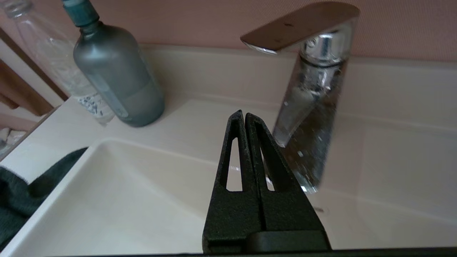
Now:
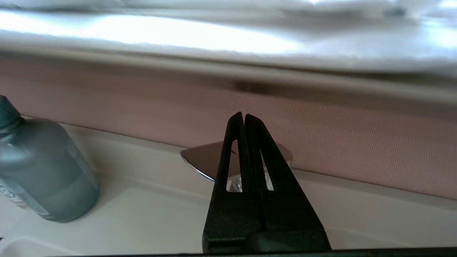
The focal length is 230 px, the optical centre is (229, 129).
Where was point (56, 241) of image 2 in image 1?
[135, 141]
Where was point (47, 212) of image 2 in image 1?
[127, 114]
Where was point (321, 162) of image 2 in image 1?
[389, 42]
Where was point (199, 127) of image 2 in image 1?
[257, 21]
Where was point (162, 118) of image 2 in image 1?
[220, 17]
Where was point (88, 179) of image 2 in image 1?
[155, 86]
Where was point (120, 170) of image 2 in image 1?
[180, 84]
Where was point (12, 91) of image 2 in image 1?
hidden
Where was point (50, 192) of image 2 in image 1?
[127, 93]
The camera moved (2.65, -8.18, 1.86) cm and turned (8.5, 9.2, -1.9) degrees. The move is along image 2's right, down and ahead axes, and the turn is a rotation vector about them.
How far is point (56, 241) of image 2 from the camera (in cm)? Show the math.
In image 1: (135, 141)
Lens distortion: small
With the camera's turn undone = (135, 141) rotated by (-8.5, -9.2, 1.9) degrees = (85, 174)
Parallax in y = 174 - 241 = -67 px
Pixels from centre = 174 - 129 = 45 px
Depth = (focal length * move down - pixels from centre * move ahead) / parallax = (230 * (-8.18) - 45 * 1.86) / (-67) = (-1881.4 - 83.7) / (-67) = -1965.1 / (-67) = 29.3 cm
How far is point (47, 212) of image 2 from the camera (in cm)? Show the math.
In image 1: (127, 114)
Lens distortion: small
With the camera's turn undone = (127, 114) rotated by (-8.5, -9.2, 1.9) degrees = (79, 144)
Parallax in y = 144 - 212 = -68 px
Pixels from centre = 144 - 129 = 15 px
Depth = (focal length * move down - pixels from centre * move ahead) / parallax = (230 * (-8.18) - 15 * 1.86) / (-68) = (-1881.4 - 27.9) / (-68) = -1909.3 / (-68) = 28.1 cm
